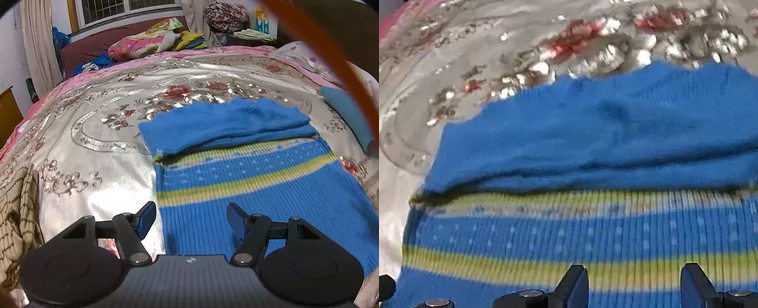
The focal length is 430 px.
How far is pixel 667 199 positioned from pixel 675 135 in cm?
5.3

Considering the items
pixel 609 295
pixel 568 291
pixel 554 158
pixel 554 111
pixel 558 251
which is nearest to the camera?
pixel 568 291

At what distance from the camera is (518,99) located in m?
0.492

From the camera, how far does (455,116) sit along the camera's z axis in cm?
55.0

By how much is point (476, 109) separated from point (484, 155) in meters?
0.167

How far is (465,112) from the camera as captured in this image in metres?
0.550

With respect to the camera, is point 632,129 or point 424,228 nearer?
point 632,129

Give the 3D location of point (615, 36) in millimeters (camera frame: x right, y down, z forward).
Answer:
(59, -156, 554)

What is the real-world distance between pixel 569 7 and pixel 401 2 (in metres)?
2.186

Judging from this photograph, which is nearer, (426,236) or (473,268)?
(473,268)

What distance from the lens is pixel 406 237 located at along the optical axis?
1.281 ft

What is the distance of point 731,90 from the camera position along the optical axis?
365 millimetres

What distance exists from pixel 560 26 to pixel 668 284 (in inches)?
18.80

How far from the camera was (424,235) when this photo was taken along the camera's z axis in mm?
389

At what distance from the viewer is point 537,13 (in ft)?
2.368

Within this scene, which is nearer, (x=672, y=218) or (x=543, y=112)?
(x=672, y=218)

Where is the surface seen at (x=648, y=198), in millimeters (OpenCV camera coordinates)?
(60, 33, 314)

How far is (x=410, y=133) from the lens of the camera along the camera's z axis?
55.8 centimetres

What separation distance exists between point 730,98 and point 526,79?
291 millimetres

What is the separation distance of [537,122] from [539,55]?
0.692 ft

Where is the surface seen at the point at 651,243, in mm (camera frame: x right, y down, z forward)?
(57, 62, 287)

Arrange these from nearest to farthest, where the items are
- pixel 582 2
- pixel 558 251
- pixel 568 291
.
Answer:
1. pixel 568 291
2. pixel 558 251
3. pixel 582 2

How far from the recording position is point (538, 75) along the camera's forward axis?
1.817 ft
